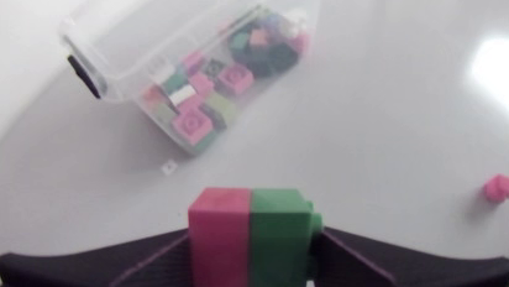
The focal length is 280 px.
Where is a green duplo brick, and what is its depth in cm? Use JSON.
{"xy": [284, 219], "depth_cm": 8.5}
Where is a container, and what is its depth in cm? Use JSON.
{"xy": [190, 34], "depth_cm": 18.1}
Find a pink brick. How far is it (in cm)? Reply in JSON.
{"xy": [219, 214], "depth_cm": 8.5}
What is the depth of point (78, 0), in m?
0.41
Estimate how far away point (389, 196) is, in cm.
28.3
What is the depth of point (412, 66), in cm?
35.6
